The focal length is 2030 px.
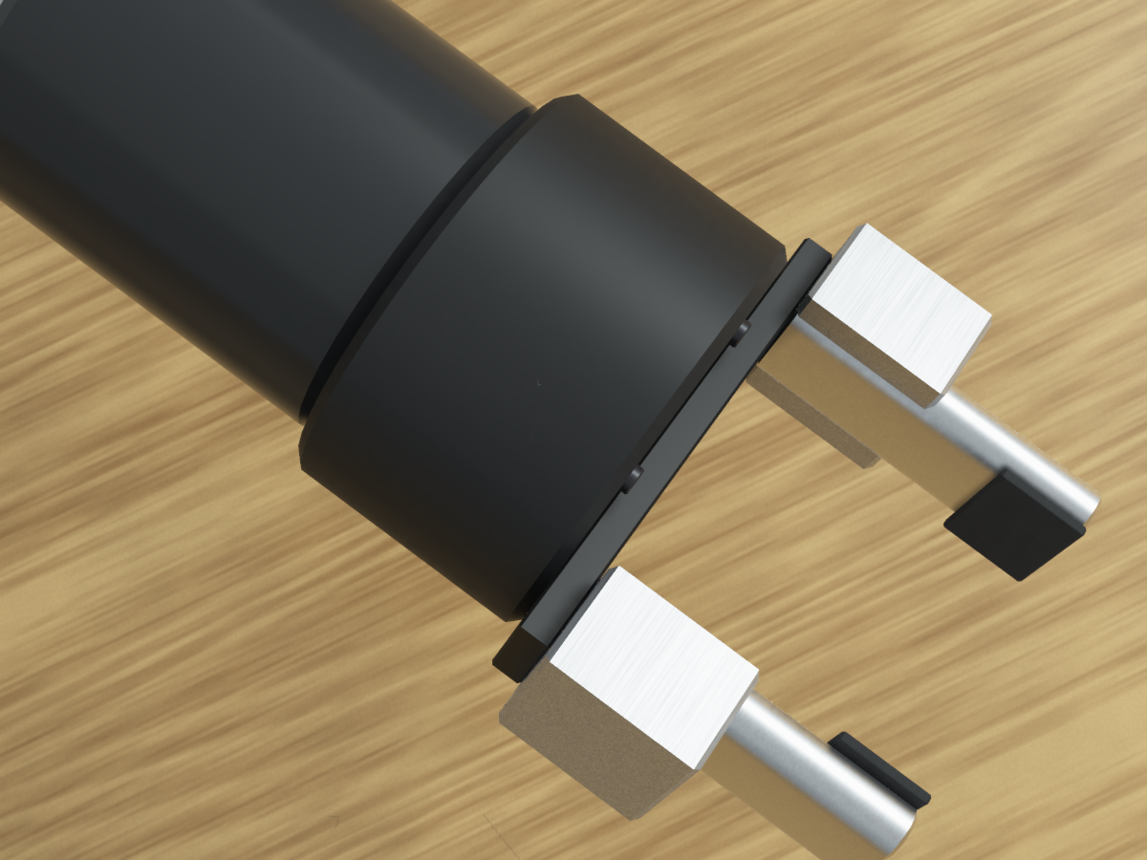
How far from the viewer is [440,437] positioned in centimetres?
30.9

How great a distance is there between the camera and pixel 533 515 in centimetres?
30.9

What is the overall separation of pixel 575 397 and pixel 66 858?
30.9cm

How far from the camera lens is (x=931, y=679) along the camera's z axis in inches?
21.96

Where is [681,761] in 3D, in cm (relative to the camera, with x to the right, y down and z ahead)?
(1.6, 4.9, 30.2)

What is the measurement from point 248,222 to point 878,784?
0.428 ft

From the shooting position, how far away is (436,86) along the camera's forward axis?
0.321 m

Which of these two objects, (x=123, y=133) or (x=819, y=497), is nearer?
(x=123, y=133)

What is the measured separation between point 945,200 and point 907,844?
7.10 inches

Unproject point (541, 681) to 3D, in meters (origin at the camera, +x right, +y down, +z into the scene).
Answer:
(-0.005, 0.038, 0.310)

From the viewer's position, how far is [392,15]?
0.330 m

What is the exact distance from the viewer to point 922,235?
1.894 feet

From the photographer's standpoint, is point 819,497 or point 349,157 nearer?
point 349,157

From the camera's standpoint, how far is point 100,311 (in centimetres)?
57.5

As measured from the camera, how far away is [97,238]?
32.6cm

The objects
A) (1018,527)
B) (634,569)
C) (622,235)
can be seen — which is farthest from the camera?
(634,569)

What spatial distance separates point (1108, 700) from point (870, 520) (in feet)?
0.266

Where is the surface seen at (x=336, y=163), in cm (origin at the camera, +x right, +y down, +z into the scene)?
(-3.6, -4.1, 31.1)

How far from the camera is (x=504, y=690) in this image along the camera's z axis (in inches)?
21.97

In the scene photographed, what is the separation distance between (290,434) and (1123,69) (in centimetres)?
26.0

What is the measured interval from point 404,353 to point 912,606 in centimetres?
28.8

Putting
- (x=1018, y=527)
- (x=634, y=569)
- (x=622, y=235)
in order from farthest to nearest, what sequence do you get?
(x=634, y=569), (x=1018, y=527), (x=622, y=235)
